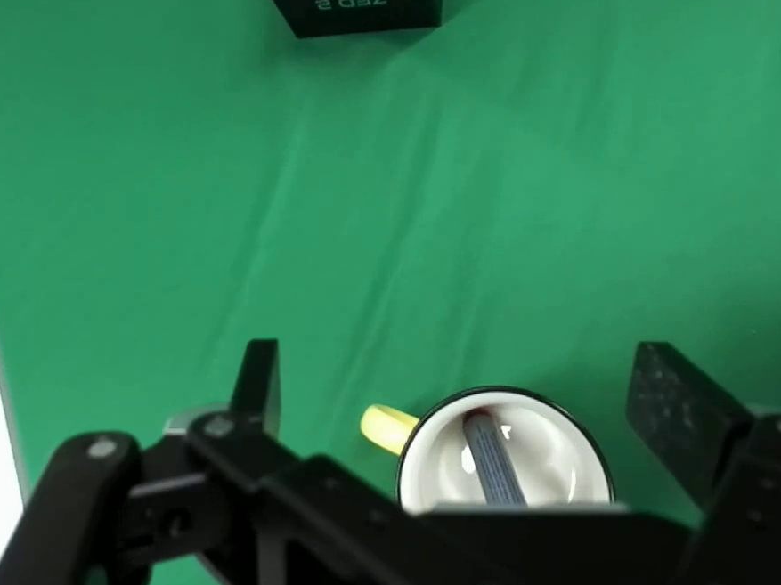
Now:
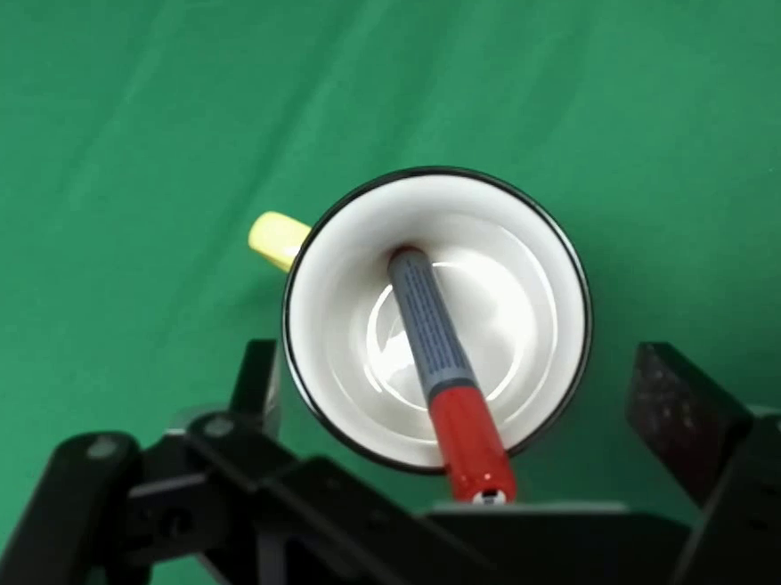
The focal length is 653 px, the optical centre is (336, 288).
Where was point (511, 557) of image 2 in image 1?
on the gripper
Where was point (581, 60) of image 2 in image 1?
[596, 246]
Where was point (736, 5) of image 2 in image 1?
[715, 196]
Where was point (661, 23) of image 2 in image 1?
[656, 213]
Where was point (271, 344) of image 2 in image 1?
on the gripper
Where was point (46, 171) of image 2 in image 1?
[189, 351]
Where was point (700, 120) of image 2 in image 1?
[695, 290]
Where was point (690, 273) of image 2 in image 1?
hidden
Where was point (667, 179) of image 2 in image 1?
[673, 338]
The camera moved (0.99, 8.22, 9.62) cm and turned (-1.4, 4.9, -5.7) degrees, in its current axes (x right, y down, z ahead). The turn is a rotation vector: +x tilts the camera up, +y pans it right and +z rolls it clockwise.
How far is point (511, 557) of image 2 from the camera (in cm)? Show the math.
In image 1: it moves with the camera, so can't triangulate
Depth ~ 8.6 cm
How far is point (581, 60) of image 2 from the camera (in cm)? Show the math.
In image 1: (596, 246)
Lens distortion: small
Corrected for the turn = (596, 246) rotated by (1.4, -4.9, 5.7) degrees = (537, 254)
Parallax in y = 254 - 60 = 194 px
Pixels from centre = 254 - 288 = -34 px
Depth = (focal length * move down - pixels from centre * move ahead) / parallax = (653 * 8.22 - (-34) * 9.62) / 194 = (5367.66 - (-327.08)) / 194 = 5694.74 / 194 = 29.4 cm
